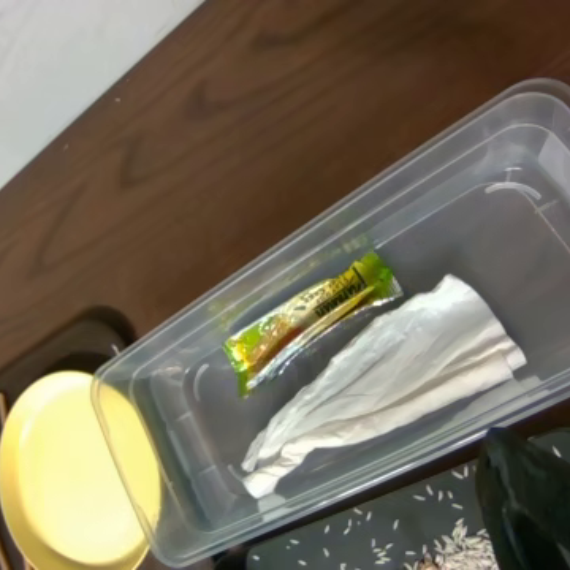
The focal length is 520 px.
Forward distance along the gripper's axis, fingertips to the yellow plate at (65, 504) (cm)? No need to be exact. 27
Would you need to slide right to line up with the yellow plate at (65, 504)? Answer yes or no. no
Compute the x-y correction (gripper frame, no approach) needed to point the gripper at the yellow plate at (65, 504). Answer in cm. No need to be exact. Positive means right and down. [-14, 31]
